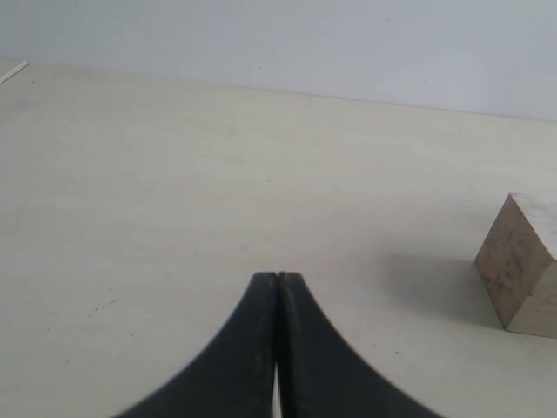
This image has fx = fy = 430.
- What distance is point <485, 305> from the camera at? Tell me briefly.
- Around 34.4 centimeters.
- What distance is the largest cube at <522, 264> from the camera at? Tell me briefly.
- Around 30.8 centimeters.
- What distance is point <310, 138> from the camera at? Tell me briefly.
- Around 55.2 centimeters.
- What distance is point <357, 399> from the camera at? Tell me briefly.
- Around 6.3 centimeters.
